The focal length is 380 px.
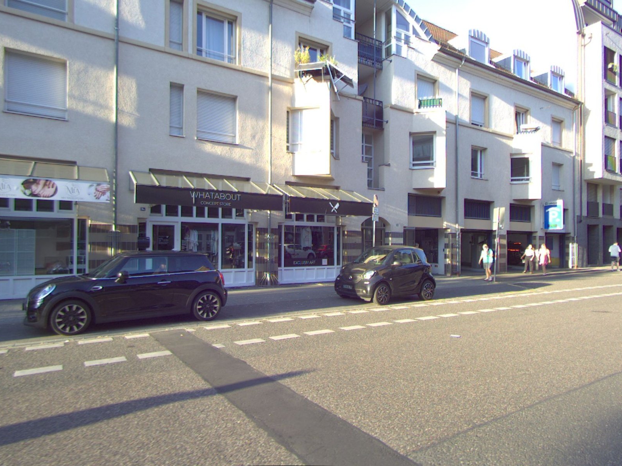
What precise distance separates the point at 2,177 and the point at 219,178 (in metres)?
5.96

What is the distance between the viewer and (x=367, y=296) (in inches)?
409

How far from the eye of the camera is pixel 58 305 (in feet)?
21.1

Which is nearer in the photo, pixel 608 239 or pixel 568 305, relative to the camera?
pixel 568 305

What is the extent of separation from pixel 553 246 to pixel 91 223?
91.8ft

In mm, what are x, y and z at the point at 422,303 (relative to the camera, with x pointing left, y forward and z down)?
(-2933, 10268, 1789)

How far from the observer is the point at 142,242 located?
11668 mm

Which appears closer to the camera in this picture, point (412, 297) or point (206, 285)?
point (206, 285)

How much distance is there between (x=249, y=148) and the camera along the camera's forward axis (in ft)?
44.4

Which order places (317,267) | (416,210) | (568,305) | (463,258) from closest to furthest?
1. (568,305)
2. (317,267)
3. (416,210)
4. (463,258)

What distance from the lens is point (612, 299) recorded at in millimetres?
10878

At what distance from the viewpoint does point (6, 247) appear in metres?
9.95

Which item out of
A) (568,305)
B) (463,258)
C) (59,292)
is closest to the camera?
(59,292)

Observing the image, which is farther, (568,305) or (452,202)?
(452,202)

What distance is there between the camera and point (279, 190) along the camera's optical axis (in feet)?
46.7

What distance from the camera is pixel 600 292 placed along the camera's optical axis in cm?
1281

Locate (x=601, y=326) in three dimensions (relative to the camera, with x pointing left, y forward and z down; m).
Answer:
(-5.23, 7.21, 1.63)

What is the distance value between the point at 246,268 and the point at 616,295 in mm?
11732

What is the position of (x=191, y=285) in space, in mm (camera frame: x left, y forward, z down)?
(2476, 7774, 1046)

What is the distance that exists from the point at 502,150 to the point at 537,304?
46.9ft

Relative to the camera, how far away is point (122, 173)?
11.2m

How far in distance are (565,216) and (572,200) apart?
1456 millimetres

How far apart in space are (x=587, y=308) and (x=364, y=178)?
36.3 ft
